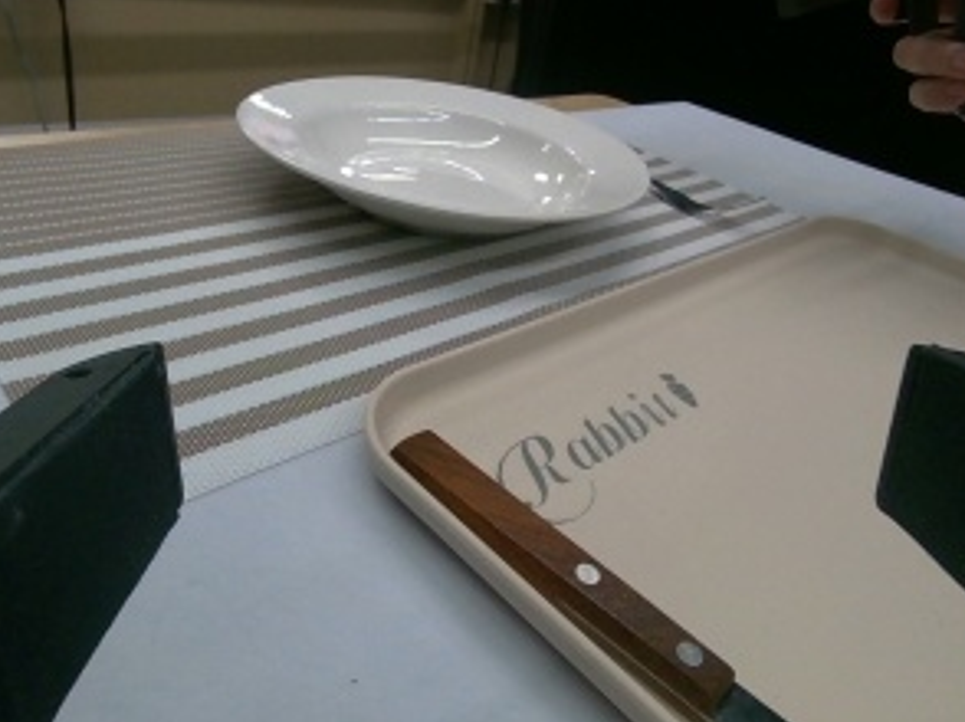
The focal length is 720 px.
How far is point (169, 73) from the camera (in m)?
1.494
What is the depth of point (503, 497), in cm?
18.4
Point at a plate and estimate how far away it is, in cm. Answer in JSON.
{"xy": [454, 159], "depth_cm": 42.5}
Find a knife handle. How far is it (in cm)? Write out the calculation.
Pixel: (608, 612)
Endpoints: (397, 444), (718, 700)
Apparent size = sqrt((718 - 397)**2 + (700 - 444)**2) = 411 px
Real size ~ 9.6 cm
Depth = focal length * real size / apparent size = 720 * 9.6 / 411 = 16.8 cm
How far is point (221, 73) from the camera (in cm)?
157.3
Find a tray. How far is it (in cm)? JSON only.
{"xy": [717, 497], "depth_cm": 21.6}
